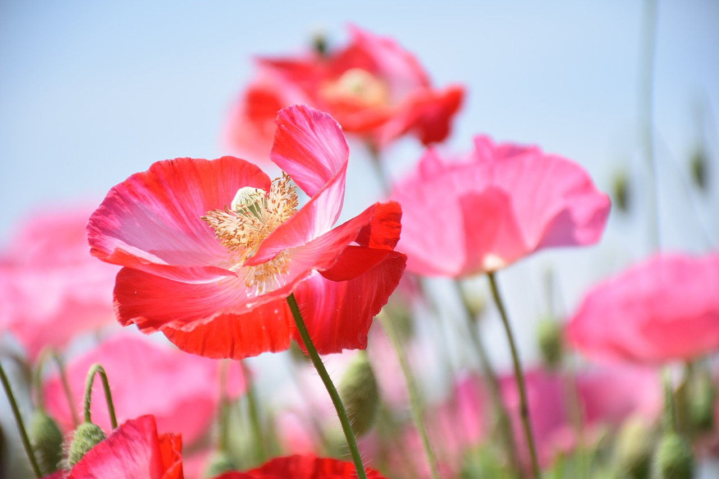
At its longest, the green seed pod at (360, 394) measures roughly 0.024 metres.
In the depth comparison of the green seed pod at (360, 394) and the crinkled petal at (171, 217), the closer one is the crinkled petal.
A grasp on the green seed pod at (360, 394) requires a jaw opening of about 0.011 metres.
